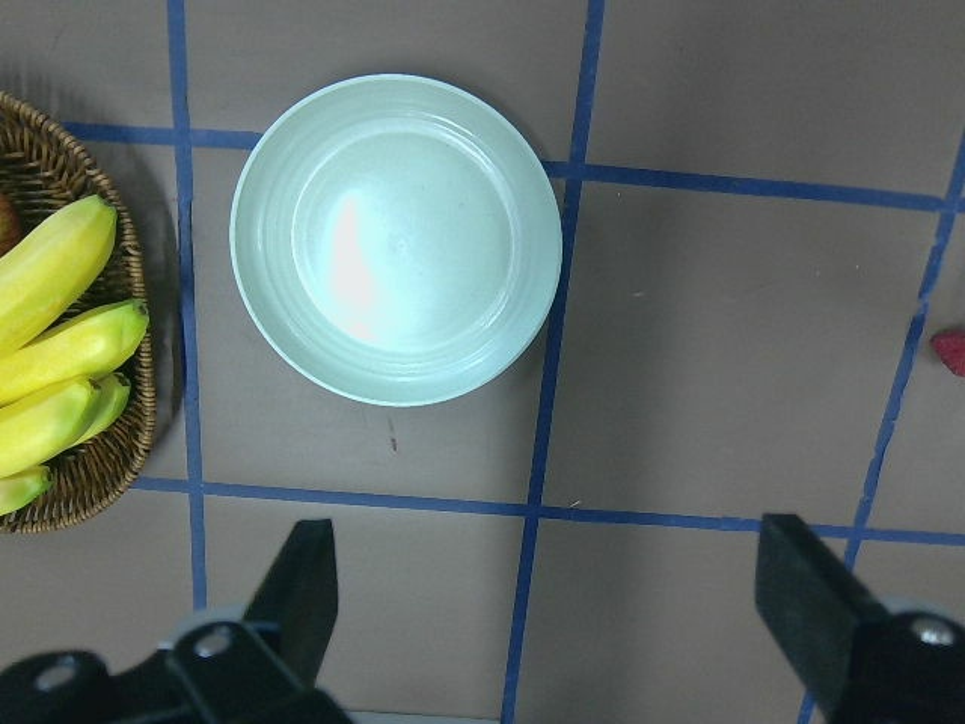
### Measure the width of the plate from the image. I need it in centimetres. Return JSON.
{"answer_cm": 19.7}

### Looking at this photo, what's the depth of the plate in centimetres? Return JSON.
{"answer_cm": 44.1}

